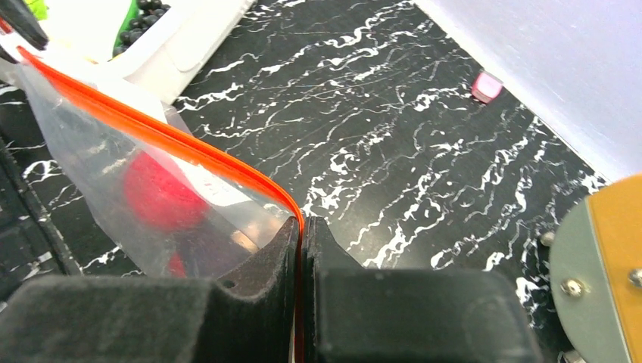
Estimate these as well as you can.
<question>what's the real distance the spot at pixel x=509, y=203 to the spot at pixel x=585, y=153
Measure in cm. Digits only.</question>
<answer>21.4</answer>
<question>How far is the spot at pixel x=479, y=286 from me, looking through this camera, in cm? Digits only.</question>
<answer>3.3</answer>
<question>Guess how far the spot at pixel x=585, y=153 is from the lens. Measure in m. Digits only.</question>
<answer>0.574</answer>
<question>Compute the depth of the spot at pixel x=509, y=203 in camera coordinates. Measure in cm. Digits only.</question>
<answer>49.5</answer>
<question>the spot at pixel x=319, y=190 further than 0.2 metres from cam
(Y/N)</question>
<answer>Y</answer>
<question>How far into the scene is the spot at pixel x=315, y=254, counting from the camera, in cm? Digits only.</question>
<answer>9.5</answer>
